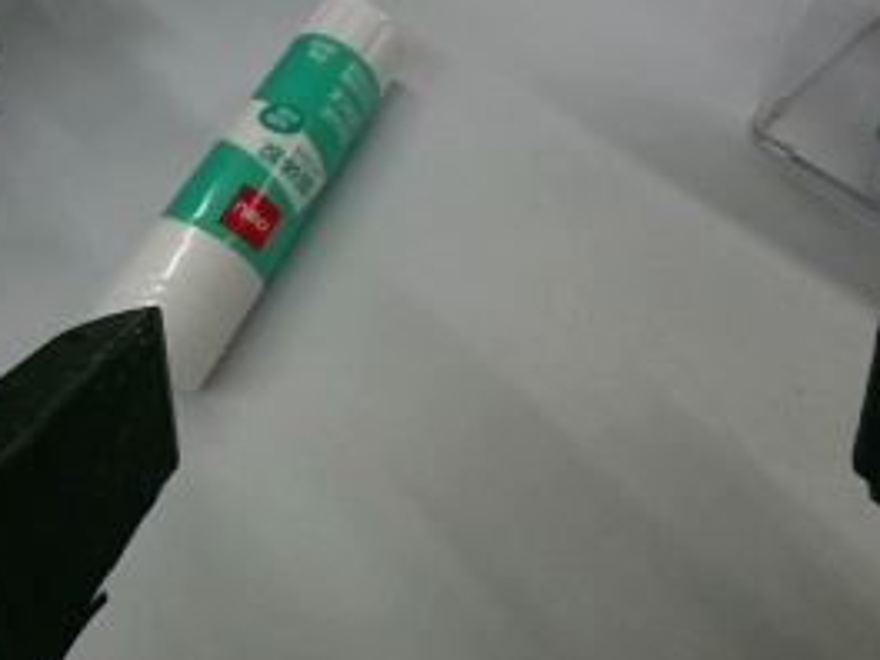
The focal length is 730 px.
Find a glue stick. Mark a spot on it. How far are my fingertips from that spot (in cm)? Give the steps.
Where the fingertips would meet: pixel (502, 325), depth ≈ 11.2 cm
Glue stick: pixel (198, 271), depth ≈ 13.9 cm
Ahead = object depth - fingertip depth = 13.9 - 11.2 = 2.7 cm
Right of the fingertips ≈ -5.6 cm
Down from the fingertips ≈ -0.9 cm
Straight-line distance = √(ahead² + right² + down²) = √(2.7² + (-5.6)² + (-0.9)²) = 6.3 cm
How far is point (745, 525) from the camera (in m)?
0.121
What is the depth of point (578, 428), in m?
0.134
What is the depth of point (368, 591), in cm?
12.4
